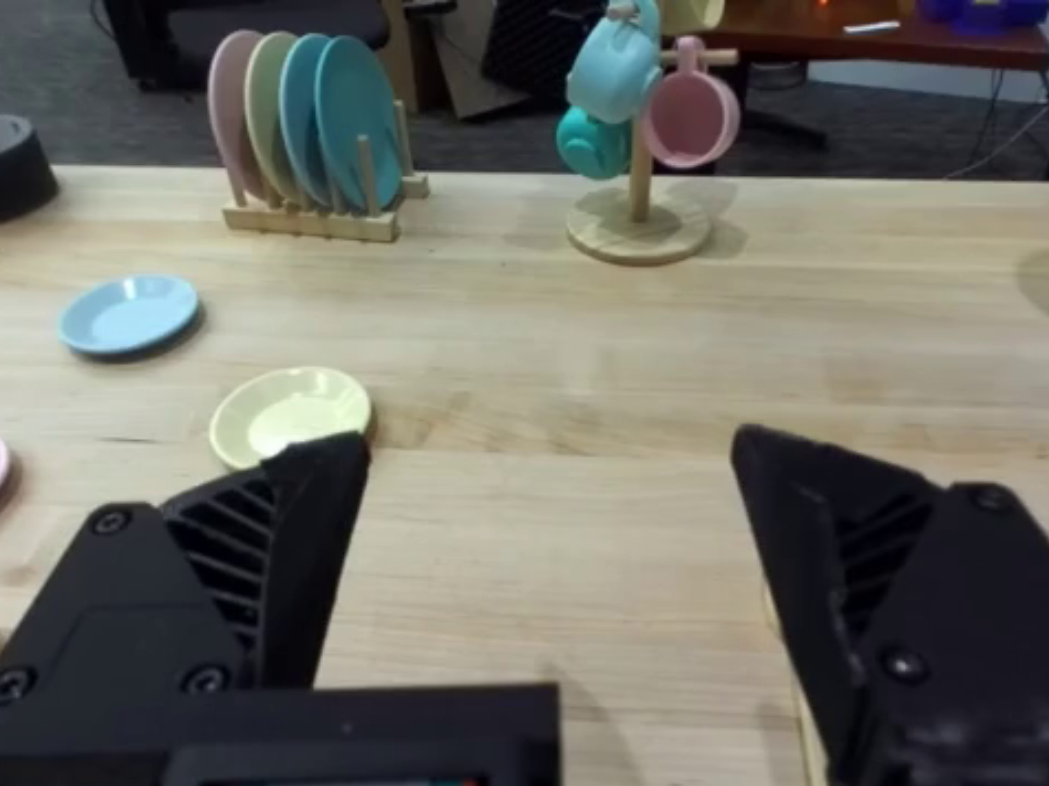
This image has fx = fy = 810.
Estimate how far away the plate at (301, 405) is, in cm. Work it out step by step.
Physical size ≈ 7.7 cm
Edges: (210, 434), (362, 388)
Apparent size = sqrt((362 - 210)^2 + (434 - 388)^2) = 159 px
Distance = focal length * physical size / apparent size = 810 * 7.7 / 159 = 39.2 cm
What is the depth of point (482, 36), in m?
2.808
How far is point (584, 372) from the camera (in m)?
0.450
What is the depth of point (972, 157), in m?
2.494
